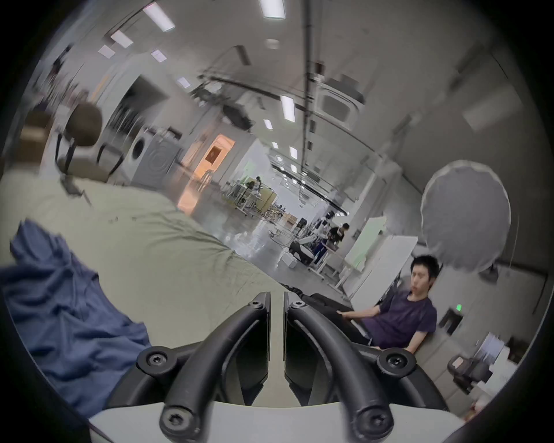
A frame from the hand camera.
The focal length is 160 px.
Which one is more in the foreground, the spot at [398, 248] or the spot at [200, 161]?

It's the spot at [398, 248].

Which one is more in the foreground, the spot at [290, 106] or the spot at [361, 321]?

It's the spot at [361, 321].

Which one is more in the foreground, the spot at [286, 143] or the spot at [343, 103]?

It's the spot at [343, 103].

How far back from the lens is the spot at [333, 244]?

Roughly 4.28 metres from the viewpoint.

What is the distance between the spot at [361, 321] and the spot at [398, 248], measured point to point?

Looks like 2.60 metres.

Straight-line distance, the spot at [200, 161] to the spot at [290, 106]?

roughly 4.86 metres

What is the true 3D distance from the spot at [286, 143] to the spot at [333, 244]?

Straight line: 5.35 metres.

